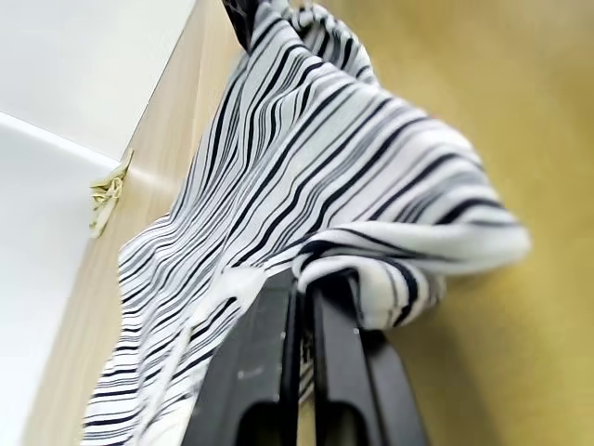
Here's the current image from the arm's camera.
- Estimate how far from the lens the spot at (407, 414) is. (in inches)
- approximately 2.0 inches
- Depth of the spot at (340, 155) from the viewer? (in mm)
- approximately 115 millimetres
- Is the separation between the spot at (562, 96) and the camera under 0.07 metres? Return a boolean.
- false
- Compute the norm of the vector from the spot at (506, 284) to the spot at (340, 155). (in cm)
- approximately 7.4 centimetres
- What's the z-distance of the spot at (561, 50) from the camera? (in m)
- approximately 0.097 metres
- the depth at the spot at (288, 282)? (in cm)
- approximately 7.4 centimetres
